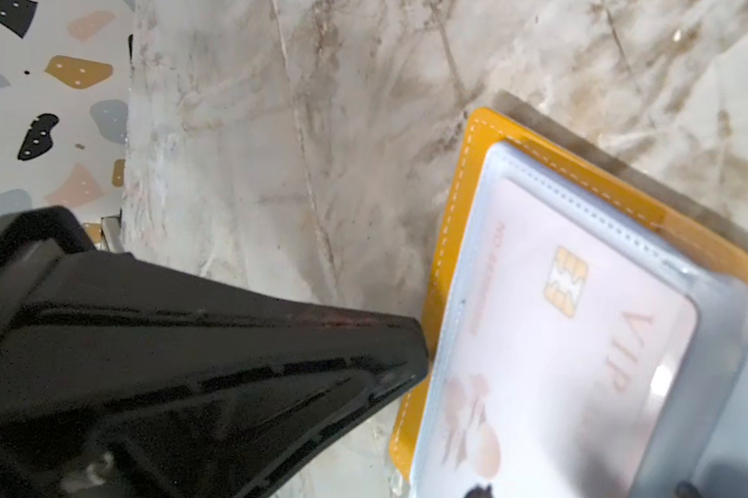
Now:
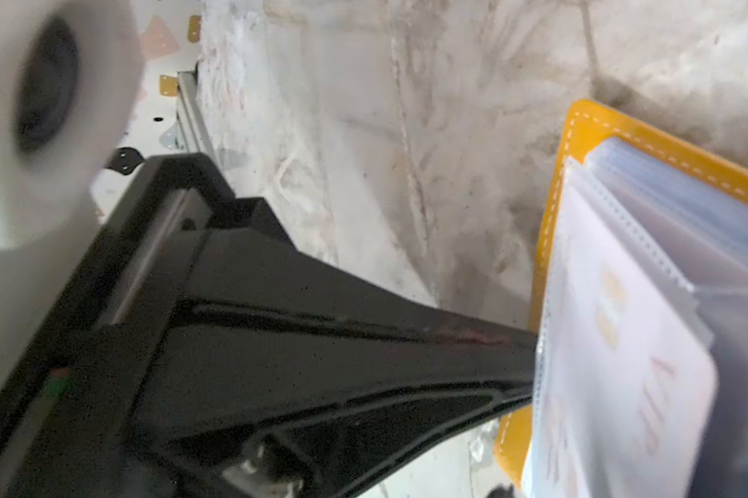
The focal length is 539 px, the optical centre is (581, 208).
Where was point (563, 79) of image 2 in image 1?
[432, 92]
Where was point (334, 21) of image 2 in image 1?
[245, 113]
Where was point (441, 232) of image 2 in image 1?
[348, 272]
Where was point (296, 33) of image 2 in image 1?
[212, 138]
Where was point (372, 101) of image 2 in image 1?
[281, 174]
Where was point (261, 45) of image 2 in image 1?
[181, 161]
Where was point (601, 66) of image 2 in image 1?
[459, 71]
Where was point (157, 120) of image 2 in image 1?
hidden
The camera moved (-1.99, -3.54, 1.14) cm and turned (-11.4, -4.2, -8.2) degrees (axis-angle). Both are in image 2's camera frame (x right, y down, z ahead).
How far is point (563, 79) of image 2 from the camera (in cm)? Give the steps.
Same point in image 1: (432, 92)
Lens distortion: small, but non-square pixels can throw off triangulation
Estimated depth ≈ 13.4 cm
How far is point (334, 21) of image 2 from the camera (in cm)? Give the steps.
Same point in image 1: (245, 113)
Lens distortion: small, but non-square pixels can throw off triangulation
Estimated depth ≈ 23.6 cm
